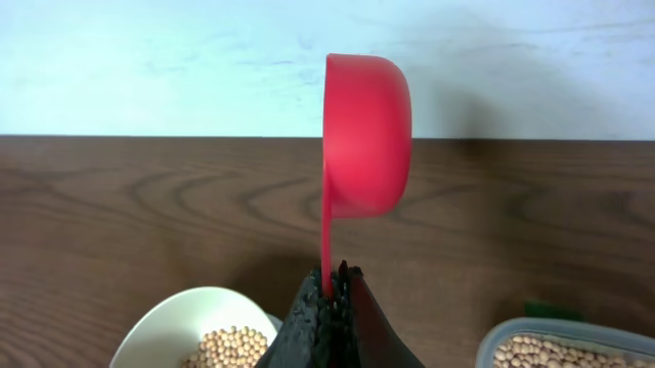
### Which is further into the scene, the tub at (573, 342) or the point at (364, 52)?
The point at (364, 52)

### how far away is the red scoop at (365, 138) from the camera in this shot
10.0 cm

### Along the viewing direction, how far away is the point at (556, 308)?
31.0 cm

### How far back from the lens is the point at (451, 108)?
37.5 cm

